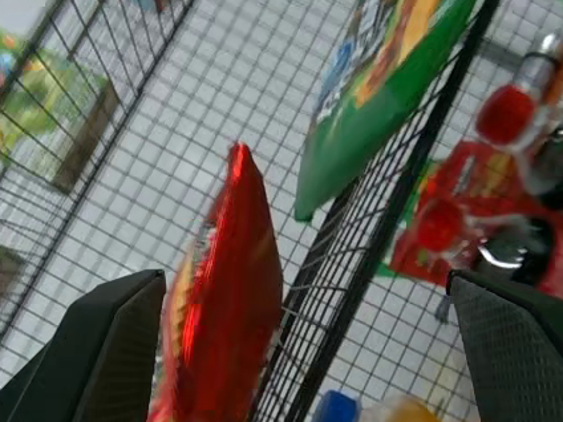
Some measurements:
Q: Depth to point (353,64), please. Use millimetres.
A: 280 millimetres.
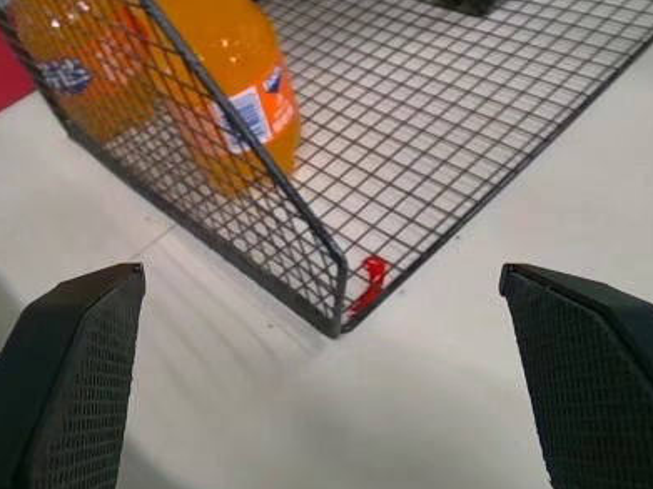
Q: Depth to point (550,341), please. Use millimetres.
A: 94 millimetres.
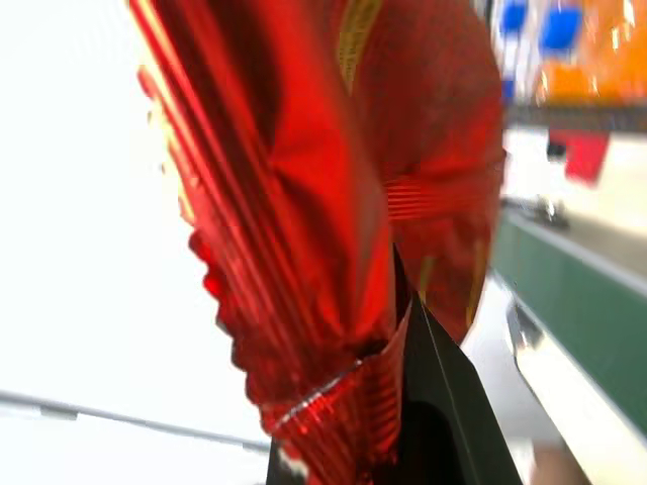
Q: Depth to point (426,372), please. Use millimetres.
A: 65 millimetres.
